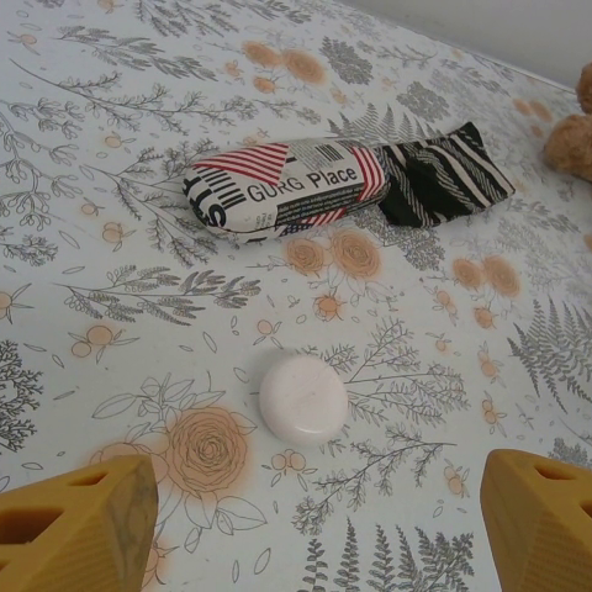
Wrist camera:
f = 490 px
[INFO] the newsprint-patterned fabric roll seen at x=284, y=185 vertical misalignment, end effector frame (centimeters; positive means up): +0.5
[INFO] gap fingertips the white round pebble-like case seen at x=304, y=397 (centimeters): 16.0
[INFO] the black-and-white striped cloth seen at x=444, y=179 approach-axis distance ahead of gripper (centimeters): 35.6
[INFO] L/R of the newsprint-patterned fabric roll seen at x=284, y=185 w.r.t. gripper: left
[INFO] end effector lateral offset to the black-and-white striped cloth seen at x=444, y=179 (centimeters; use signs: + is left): -11.2
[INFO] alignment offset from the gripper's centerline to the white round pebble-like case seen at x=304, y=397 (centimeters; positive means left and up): +0.6, -8.4
